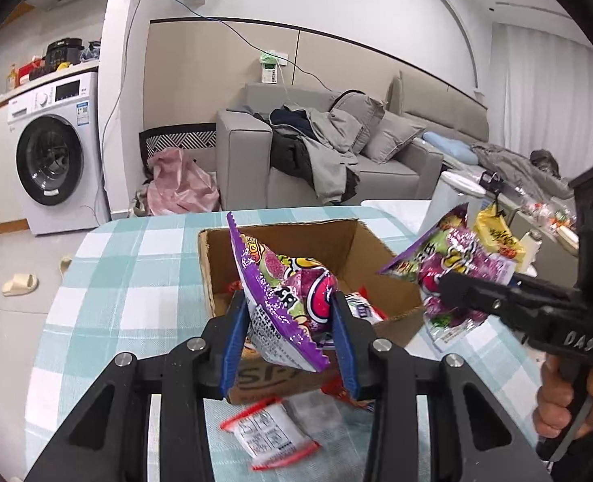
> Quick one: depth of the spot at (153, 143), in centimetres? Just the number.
141.5
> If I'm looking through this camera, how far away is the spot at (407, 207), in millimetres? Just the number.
917
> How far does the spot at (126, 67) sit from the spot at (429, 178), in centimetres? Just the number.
197.2
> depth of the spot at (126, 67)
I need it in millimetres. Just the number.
798
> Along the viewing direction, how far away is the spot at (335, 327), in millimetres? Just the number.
106
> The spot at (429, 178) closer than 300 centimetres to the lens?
yes
